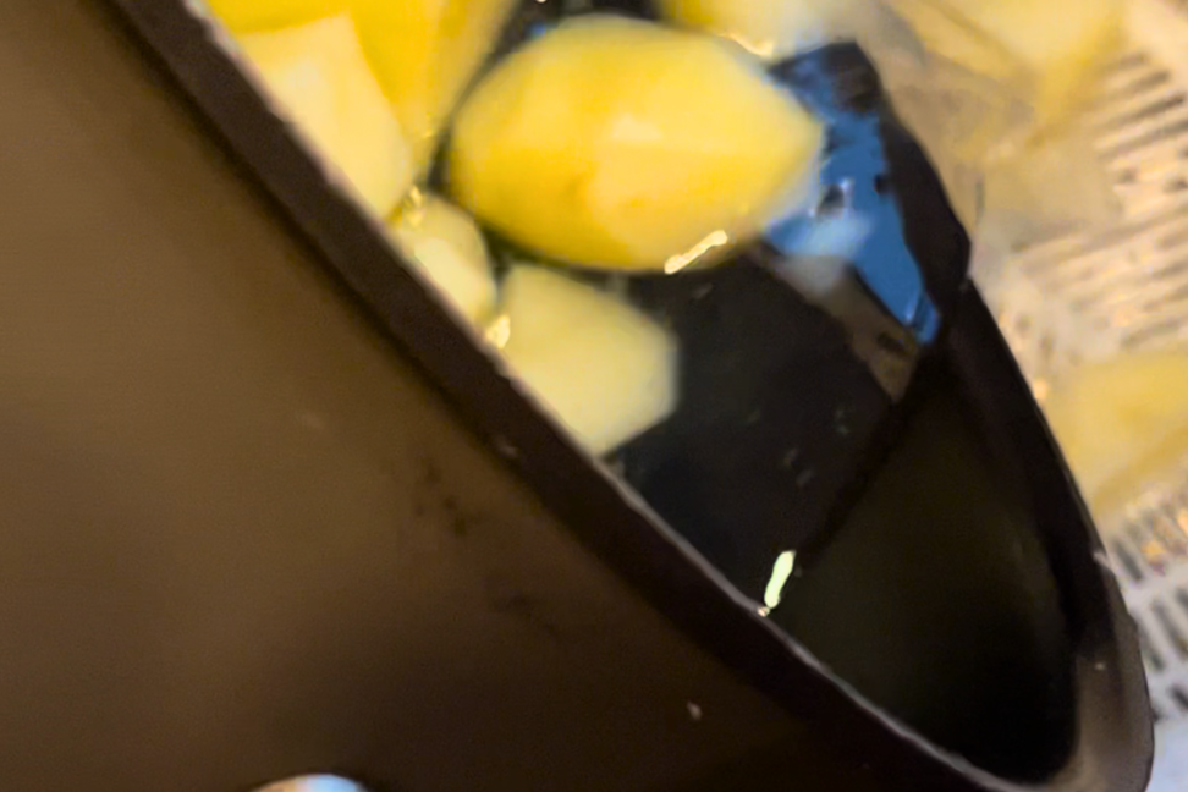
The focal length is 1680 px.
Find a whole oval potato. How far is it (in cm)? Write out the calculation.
Location: (627, 146)
Edge pixels: (451, 146), (818, 146)
Span in the image = 818 - 451 = 367 px
True span ~ 7.2 cm
Depth = focal length * true span / span in the image = 1680 * 7.2 / 367 = 33.0 cm
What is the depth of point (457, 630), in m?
0.259
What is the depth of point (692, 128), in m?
0.327
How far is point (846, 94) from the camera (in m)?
0.374
